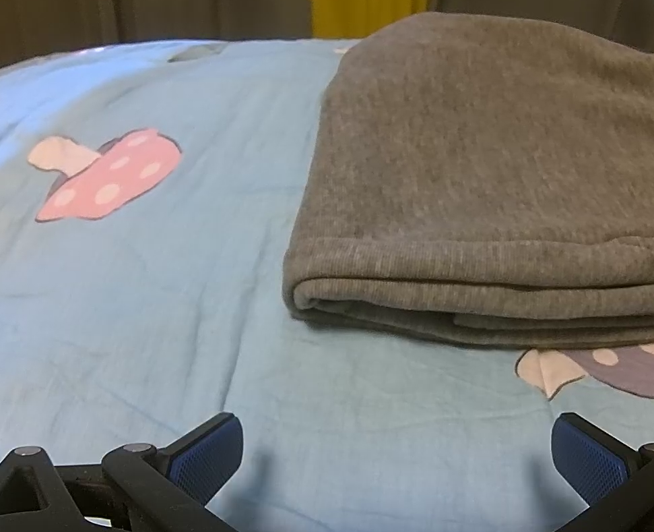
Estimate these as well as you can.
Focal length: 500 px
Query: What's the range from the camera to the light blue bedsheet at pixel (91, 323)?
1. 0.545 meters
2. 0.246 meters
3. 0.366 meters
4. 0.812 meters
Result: 2.
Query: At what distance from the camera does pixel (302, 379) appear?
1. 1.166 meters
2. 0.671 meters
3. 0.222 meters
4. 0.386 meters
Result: 3.
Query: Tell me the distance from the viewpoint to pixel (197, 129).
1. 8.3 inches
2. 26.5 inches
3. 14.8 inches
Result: 3.
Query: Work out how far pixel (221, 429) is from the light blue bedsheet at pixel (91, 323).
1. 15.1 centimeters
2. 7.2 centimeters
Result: 1.
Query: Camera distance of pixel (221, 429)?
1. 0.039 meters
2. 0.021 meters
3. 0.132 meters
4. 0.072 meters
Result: 3.
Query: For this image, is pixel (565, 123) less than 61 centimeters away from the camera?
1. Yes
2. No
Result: 1.
